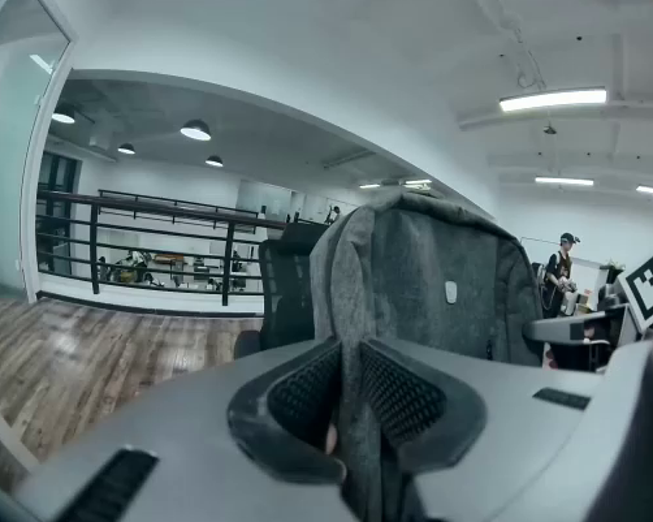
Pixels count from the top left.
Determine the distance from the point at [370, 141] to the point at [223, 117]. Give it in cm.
Around 418.5cm.
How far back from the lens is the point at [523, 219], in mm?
Around 3700mm.
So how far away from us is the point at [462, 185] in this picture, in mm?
Around 3225mm.
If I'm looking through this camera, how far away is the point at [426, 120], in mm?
Around 2467mm.
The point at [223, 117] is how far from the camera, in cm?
Around 392.1cm.
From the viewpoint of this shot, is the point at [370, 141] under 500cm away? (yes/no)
Yes.
